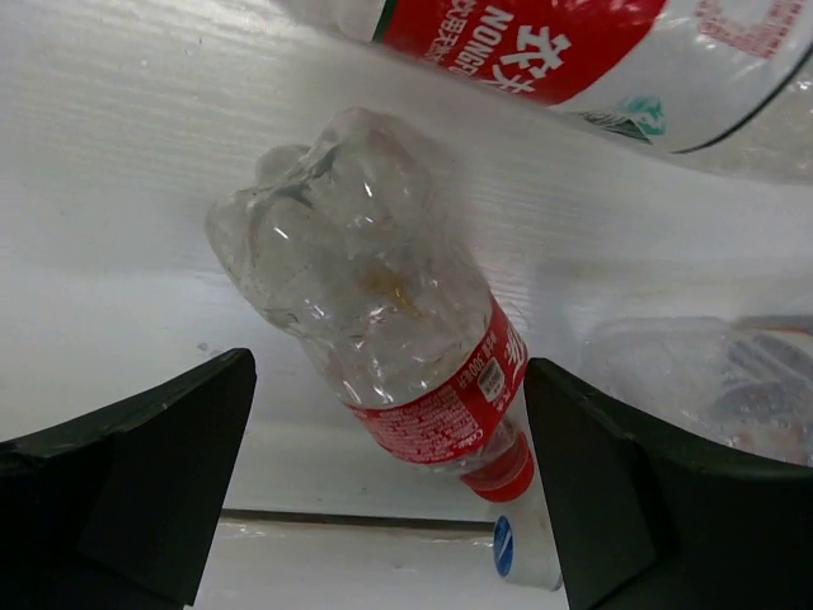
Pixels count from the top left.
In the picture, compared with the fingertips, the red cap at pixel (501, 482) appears lower.
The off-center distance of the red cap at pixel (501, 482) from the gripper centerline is 4.3 centimetres right.
